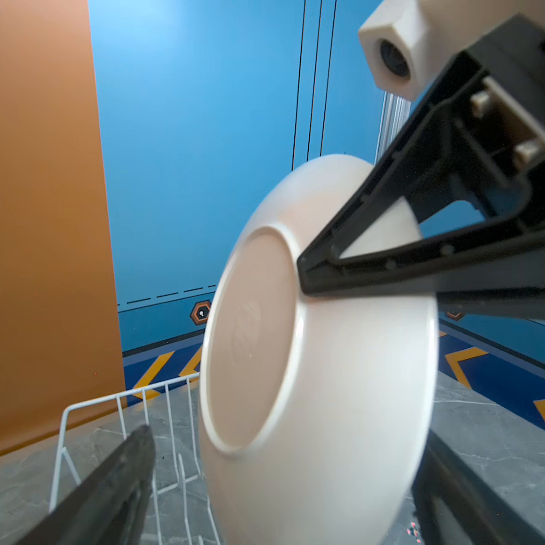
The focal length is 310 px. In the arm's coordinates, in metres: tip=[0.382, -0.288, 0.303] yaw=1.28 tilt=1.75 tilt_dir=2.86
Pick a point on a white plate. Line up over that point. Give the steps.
White plate: at (319, 373)
Going straight down, the gripper lands at: (279, 455)
Gap right in the image ≈ 0.010 m
Gap up in the image ≈ 0.006 m
Image right, in the arm's axes = (cos(yaw), sin(yaw)) = (cos(1.28), sin(1.28)) = (0.287, 0.958)
Image up, in the arm's axes = (-sin(yaw), cos(yaw)) = (-0.958, 0.287)
Move = gap right · image right + gap up · image up = 0.010 · (0.287, 0.958) + 0.006 · (-0.958, 0.287) = (-0.003, 0.011) m
Target = tip + move = (0.382, -0.288) + (-0.003, 0.011) = (0.379, -0.277) m
Distance to move = √((-0.003)² + 0.011²) = 0.011 m
Lined up to begin with (within 0.02 m)? 0.011 < 0.02, so yes
